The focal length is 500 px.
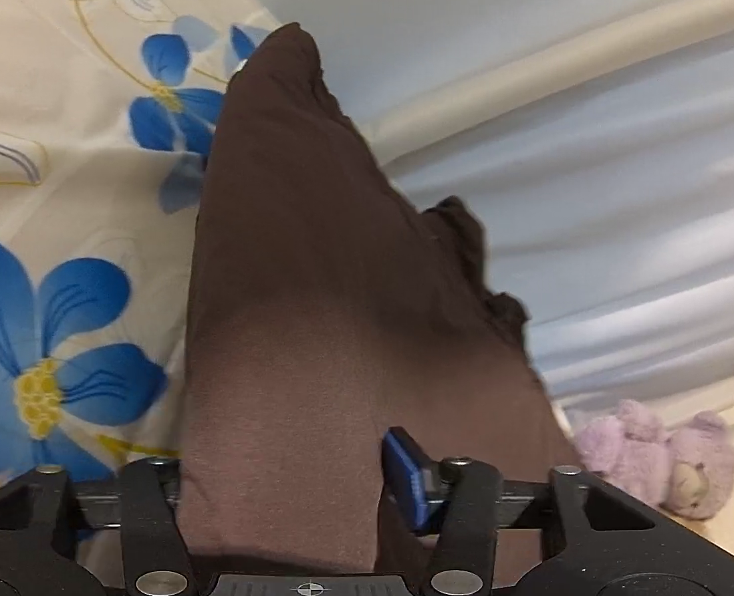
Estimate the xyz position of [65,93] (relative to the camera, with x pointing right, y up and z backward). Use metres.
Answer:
(-0.124, 0.089, -0.169)

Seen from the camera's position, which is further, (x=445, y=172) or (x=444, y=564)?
(x=445, y=172)

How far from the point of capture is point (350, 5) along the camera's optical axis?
45.4cm

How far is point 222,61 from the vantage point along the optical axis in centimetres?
28.6

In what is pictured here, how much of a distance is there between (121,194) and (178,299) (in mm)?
49

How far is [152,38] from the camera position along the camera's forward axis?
23.3cm

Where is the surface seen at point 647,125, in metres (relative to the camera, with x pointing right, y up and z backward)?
(0.347, 0.210, -0.512)

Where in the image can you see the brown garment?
[307, 210]

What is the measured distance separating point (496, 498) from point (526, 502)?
0.050ft

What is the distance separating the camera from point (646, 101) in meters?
0.489

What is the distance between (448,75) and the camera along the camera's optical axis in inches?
19.91

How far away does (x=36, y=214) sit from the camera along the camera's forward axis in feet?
0.464

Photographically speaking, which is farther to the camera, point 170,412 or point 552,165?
point 552,165

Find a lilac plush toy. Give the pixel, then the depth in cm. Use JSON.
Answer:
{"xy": [661, 459], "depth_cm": 73.1}

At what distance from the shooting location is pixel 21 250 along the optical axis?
0.132 meters

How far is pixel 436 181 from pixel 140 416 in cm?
54.4

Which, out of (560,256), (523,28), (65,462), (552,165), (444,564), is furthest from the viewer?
(560,256)

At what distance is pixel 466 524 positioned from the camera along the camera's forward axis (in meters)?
0.076

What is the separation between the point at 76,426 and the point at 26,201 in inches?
3.12
